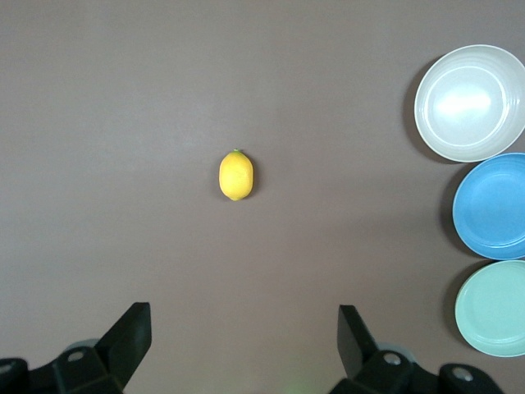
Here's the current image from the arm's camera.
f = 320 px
Give me the longest visible dimension of the lemon.
(A) 19 cm
(B) 9 cm
(B) 9 cm

how wide is the lemon, more than 13 cm?
(A) No
(B) Yes
(A) No

Find the distance between the lemon and the camera.
(A) 56 cm
(B) 150 cm
(C) 92 cm
(A) 56 cm

Find the depth of the blue plate near column 489, row 200.
(A) 33 cm
(B) 59 cm
(B) 59 cm

